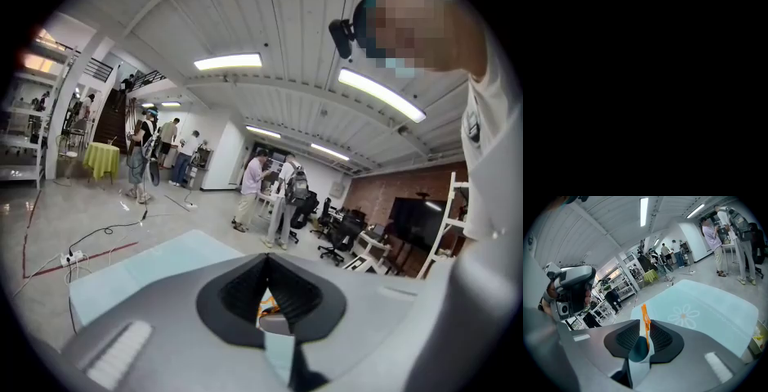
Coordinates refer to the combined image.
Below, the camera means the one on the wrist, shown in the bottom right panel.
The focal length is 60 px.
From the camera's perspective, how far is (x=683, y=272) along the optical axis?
227.5 centimetres

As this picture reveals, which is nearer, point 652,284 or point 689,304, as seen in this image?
point 689,304

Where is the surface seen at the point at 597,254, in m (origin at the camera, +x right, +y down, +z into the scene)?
(-2.417, -1.909, 2.074)

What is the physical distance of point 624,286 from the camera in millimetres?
3851

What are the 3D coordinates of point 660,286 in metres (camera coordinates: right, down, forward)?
(0.654, -0.249, 2.405)

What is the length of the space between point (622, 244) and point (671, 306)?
4.007 meters

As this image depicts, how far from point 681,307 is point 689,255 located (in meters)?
3.578

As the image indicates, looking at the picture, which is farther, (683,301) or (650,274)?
(650,274)

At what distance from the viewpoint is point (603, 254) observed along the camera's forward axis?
2.415 meters

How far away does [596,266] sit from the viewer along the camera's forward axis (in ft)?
9.639

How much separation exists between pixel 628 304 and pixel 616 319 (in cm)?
86.7

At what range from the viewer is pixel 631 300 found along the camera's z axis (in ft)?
9.424

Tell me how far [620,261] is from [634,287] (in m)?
1.850

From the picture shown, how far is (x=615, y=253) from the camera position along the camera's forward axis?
2.886 metres

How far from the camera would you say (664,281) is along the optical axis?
8.626ft

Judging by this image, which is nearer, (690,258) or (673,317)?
(673,317)

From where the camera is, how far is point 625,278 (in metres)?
2.944

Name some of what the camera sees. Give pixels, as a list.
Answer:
- orange star stick [644, 319]
- cup [636, 349]
